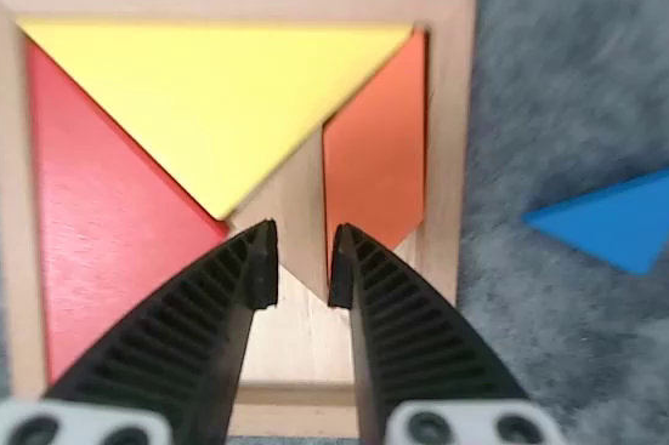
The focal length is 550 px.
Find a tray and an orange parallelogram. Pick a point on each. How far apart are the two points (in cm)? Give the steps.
Tray: at (452, 118), depth ≈ 13.8 cm
Orange parallelogram: at (373, 167), depth ≈ 13.9 cm
Difference across the image ≈ 2.3 cm
Depth difference = 13.9 - 13.8 = 0.1 cm
Total distance = sqrt(difference across the image^2 + depth difference^2) = sqrt(2.3^2 + 0.1^2) = 2.3 cm
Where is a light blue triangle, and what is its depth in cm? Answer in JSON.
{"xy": [623, 218], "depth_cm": 14.4}
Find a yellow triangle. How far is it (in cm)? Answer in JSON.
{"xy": [216, 98], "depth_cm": 13.7}
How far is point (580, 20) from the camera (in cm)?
14.2
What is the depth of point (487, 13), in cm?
14.2
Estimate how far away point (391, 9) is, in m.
0.132
